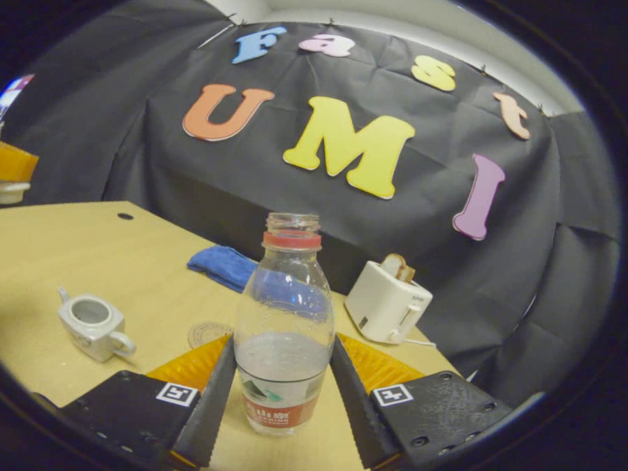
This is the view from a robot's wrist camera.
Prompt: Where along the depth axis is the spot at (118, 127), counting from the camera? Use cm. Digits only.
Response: 61.6

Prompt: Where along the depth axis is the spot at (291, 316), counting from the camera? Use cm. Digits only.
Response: 10.9

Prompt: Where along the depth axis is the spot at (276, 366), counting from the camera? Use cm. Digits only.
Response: 10.2

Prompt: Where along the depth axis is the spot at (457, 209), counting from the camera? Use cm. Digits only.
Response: 59.3

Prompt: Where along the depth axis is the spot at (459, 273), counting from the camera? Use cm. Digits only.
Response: 61.1

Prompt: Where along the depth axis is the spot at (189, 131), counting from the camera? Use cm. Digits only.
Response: 71.3

